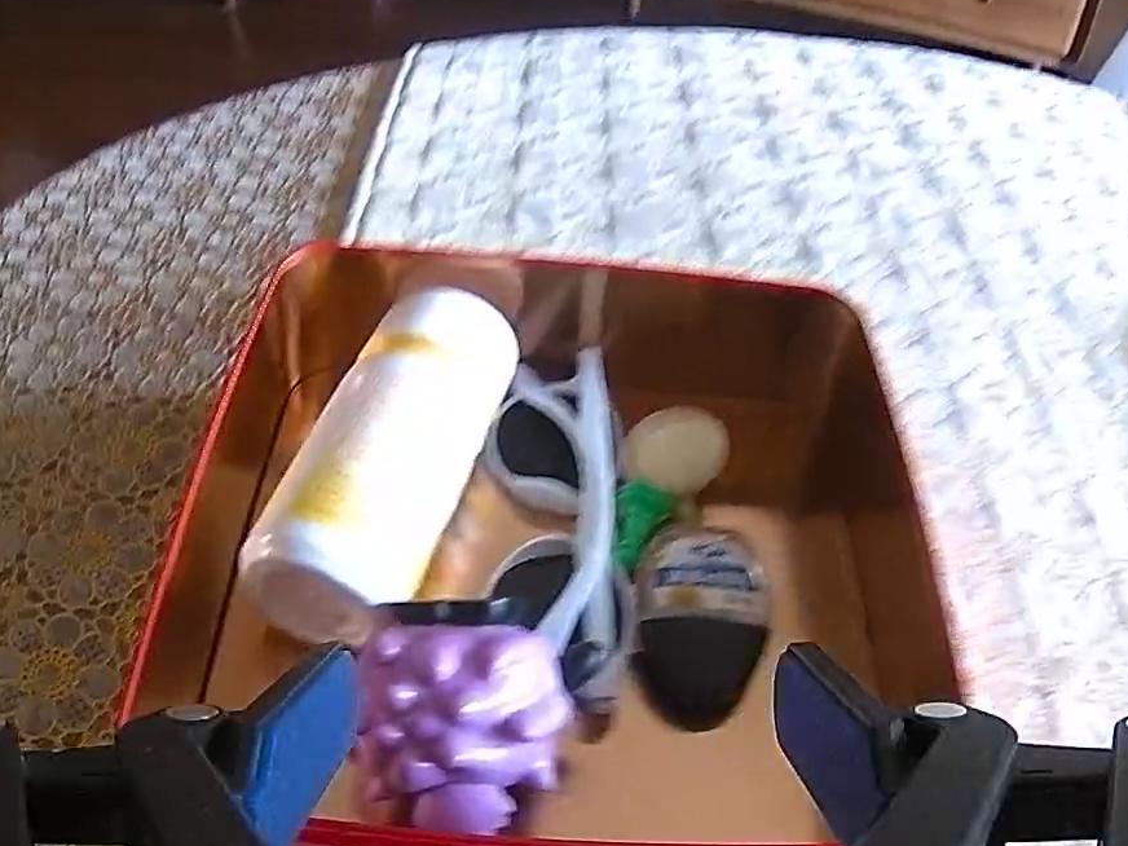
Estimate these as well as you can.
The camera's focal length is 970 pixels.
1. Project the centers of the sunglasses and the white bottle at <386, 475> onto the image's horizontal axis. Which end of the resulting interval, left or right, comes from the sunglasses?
Right
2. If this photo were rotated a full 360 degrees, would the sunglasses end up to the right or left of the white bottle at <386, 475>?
Right
